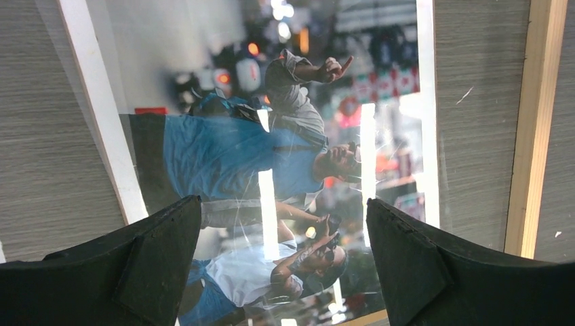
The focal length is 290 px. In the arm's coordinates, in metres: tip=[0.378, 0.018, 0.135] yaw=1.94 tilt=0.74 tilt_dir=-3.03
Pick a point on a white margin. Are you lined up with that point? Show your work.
White margin: at (426, 22)
Going straight down, the gripper lands at: (254, 165)
Error right in the image ≈ 0.158 m
Error up in the image ≈ 0.129 m
Image right, in the arm's axes = (cos(yaw), sin(yaw)) = (cos(1.94), sin(1.94)) = (-0.361, 0.933)
Image up, in the arm's axes = (-sin(yaw), cos(yaw)) = (-0.933, -0.361)
Move = error right * image right + error up * image up = 0.158 * (-0.361, 0.933) + 0.129 * (-0.933, -0.361) = (-0.177, 0.101) m
New position = tip + move = (0.378, 0.018) + (-0.177, 0.101) = (0.201, 0.119) m
Distance to move = sqrt((-0.177)^2 + 0.101^2) = 0.204 m
Lined up (within 0.02 m)? 0.204 >= 0.02, so no
